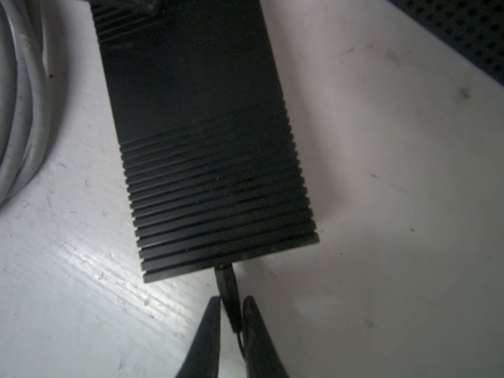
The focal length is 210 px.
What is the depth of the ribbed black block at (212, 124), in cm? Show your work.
Actual size ~ 6.5 cm
Opposite edges: (120, 144), (285, 109)
Apparent size = sqrt((285 - 120)**2 + (144 - 109)**2) = 169 px
Distance from the camera = focal length * actual size / apparent size = 210 * 6.5 / 169 = 8.1 cm
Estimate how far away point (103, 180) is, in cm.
10.9
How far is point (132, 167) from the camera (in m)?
0.08
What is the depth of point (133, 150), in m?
0.08
